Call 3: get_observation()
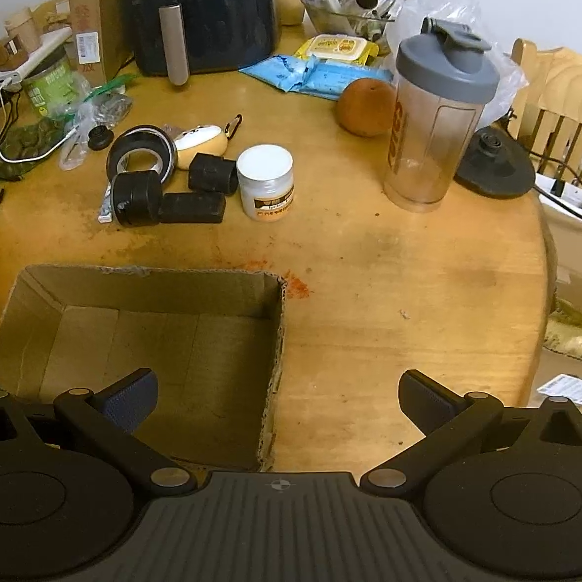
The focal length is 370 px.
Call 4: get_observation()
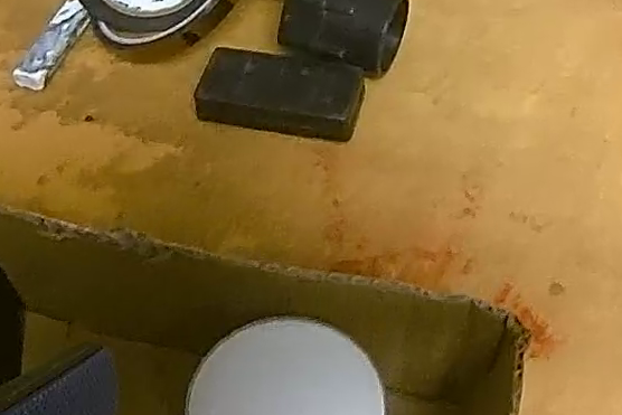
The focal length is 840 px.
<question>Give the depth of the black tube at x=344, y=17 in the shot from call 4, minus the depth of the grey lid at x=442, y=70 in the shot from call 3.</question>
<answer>12.1 centimeters</answer>
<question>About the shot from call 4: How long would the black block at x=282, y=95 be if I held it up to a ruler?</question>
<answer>7.2 centimeters</answer>
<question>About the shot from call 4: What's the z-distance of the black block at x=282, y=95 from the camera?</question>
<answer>35.3 centimeters</answer>
